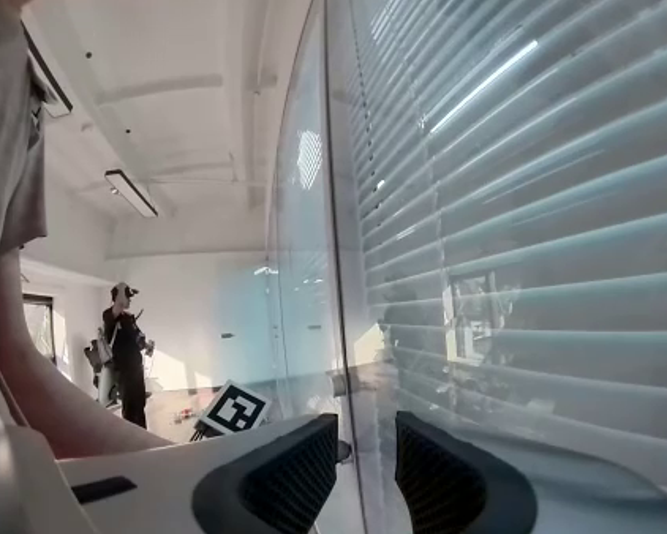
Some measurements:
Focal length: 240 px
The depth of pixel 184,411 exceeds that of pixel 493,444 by 3.032 m.
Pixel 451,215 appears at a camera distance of 0.157 m.
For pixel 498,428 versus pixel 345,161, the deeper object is pixel 345,161.
